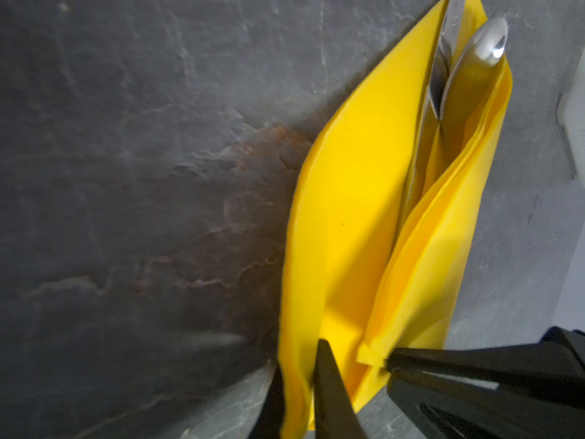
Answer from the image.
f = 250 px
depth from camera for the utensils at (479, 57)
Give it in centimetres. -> 10.5 centimetres
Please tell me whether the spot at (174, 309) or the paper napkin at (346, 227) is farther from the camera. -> the paper napkin at (346, 227)
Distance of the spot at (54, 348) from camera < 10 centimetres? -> yes
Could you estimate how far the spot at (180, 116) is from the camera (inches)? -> 2.6 inches
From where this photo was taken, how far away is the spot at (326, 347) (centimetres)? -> 8.7 centimetres
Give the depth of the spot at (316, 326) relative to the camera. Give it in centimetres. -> 9.5 centimetres
